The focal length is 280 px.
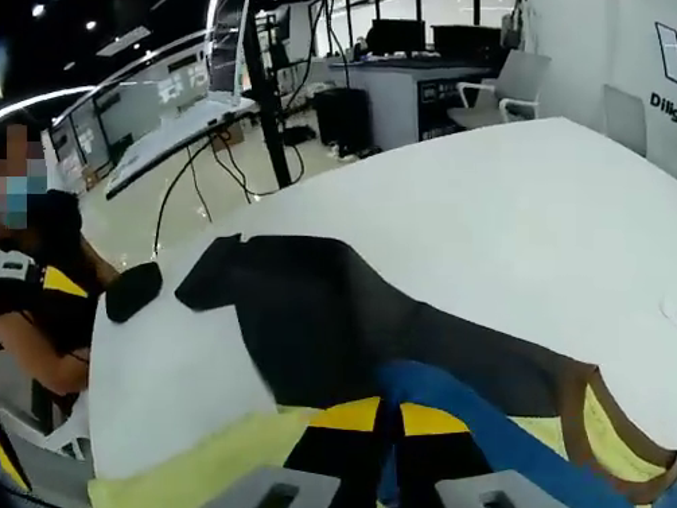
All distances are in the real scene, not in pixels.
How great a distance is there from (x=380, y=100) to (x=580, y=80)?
60.16 inches

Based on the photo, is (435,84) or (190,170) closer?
(435,84)

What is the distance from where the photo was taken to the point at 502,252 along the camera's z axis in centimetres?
24.1

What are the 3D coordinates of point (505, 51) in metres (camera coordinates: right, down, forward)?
(1.177, -1.589, 1.476)

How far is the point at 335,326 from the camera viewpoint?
209 mm

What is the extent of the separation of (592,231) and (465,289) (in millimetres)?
205

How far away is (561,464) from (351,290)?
0.633 feet

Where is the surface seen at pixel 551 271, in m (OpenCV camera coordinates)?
(0.197, 0.014, 0.211)

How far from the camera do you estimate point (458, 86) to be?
1595 millimetres

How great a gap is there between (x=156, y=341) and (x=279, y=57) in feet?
9.469

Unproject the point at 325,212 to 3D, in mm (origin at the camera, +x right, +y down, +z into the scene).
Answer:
(-17, -50, 341)

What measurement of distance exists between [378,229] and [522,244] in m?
0.153

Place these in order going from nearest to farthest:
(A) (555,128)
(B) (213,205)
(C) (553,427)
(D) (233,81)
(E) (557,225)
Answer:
1. (C) (553,427)
2. (E) (557,225)
3. (D) (233,81)
4. (A) (555,128)
5. (B) (213,205)

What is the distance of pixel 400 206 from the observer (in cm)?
32.3

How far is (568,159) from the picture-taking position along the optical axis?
0.379 m

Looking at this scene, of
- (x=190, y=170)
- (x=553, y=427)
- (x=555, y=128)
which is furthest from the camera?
(x=190, y=170)

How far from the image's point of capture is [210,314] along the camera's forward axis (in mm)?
252

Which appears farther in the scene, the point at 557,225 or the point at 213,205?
the point at 213,205

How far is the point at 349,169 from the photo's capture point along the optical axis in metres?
0.424

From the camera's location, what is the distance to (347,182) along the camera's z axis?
389mm

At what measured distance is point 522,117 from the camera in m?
1.312

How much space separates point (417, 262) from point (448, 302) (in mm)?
53
